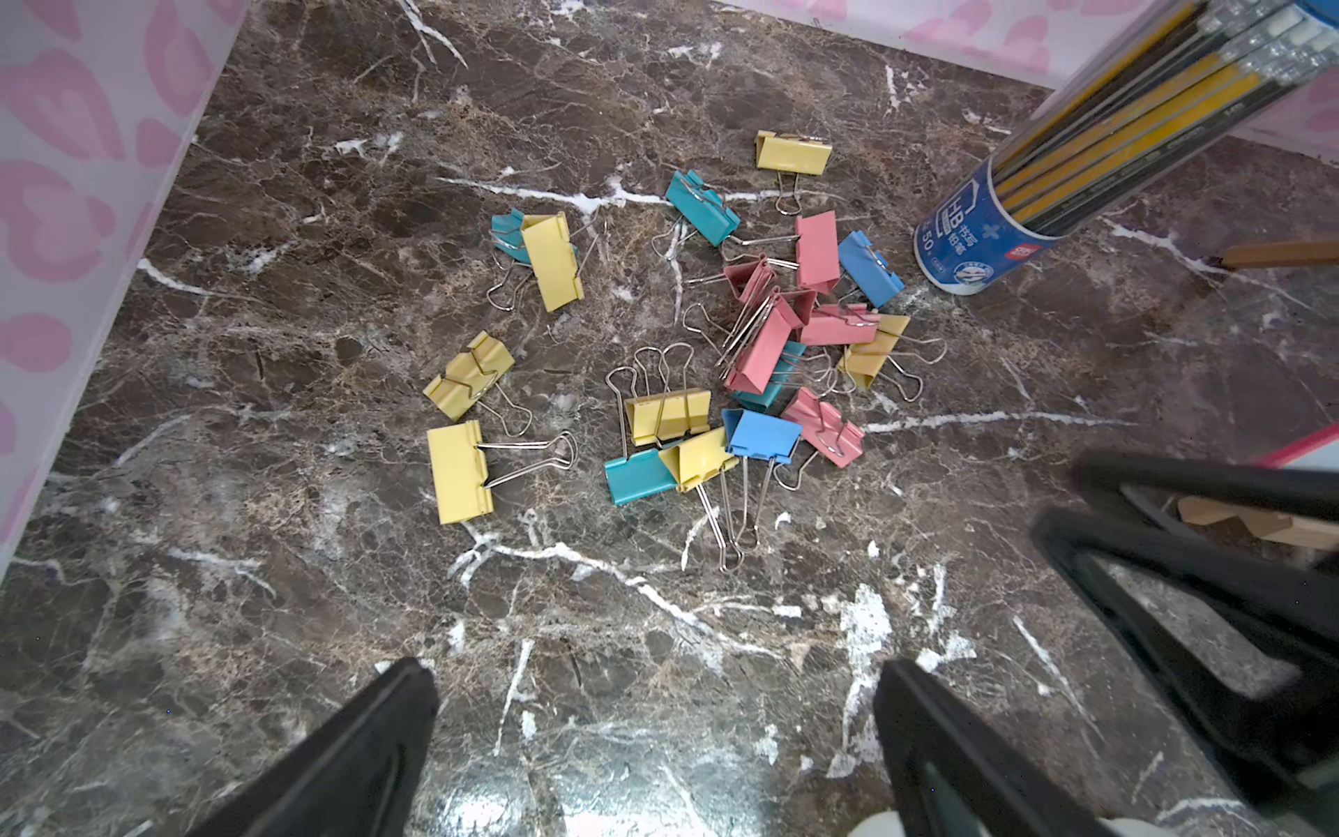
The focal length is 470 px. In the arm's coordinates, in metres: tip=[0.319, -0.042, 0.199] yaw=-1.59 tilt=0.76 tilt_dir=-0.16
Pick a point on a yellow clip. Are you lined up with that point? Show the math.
Yellow clip: at (788, 152)
Spot straight below the gripper: (611, 602)
Offset right in the picture ≈ 0.119 m
Offset up in the picture ≈ 0.289 m
Picture right, in the arm's axes = (cos(yaw), sin(yaw)) = (cos(-1.59), sin(-1.59)) = (-0.019, -1.000)
Picture up, in the arm's axes = (-sin(yaw), cos(yaw)) = (1.000, -0.019)
Move = offset right × picture right + offset up × picture up = 0.119 × (-0.019, -1.000) + 0.289 × (1.000, -0.019) = (0.287, -0.124) m
Goal = tip + move = (0.319, -0.042) + (0.287, -0.124) = (0.606, -0.166) m
Distance to move = √(0.287² + (-0.124)²) = 0.313 m
Lined up (within 0.02 m)? 0.313 ≥ 0.02, so no
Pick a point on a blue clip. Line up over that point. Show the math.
Blue clip: at (862, 263)
Spot straight below the gripper: (611, 602)
Offset right in the picture ≈ 0.170 m
Offset up in the picture ≈ 0.210 m
Picture right, in the arm's axes = (cos(yaw), sin(yaw)) = (cos(-1.59), sin(-1.59)) = (-0.019, -1.000)
Picture up, in the arm's axes = (-sin(yaw), cos(yaw)) = (1.000, -0.019)
Move = offset right × picture right + offset up × picture up = 0.170 × (-0.019, -1.000) + 0.210 × (1.000, -0.019) = (0.207, -0.174) m
Goal = tip + move = (0.319, -0.042) + (0.207, -0.174) = (0.526, -0.216) m
Distance to move = √(0.207² + (-0.174)²) = 0.270 m
Already lined up (within 0.02 m)? 0.270 ≥ 0.02, so no
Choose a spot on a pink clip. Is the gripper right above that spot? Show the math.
Pink clip: at (816, 248)
Spot straight below the gripper: (611, 602)
Offset right in the picture ≈ 0.136 m
Offset up in the picture ≈ 0.218 m
Picture right, in the arm's axes = (cos(yaw), sin(yaw)) = (cos(-1.59), sin(-1.59)) = (-0.019, -1.000)
Picture up, in the arm's axes = (-sin(yaw), cos(yaw)) = (1.000, -0.019)
Move = offset right × picture right + offset up × picture up = 0.136 × (-0.019, -1.000) + 0.218 × (1.000, -0.019) = (0.215, -0.140) m
Goal = tip + move = (0.319, -0.042) + (0.215, -0.140) = (0.534, -0.182) m
Distance to move = √(0.215² + (-0.140)²) = 0.257 m
Lined up (within 0.02 m)? 0.257 ≥ 0.02, so no
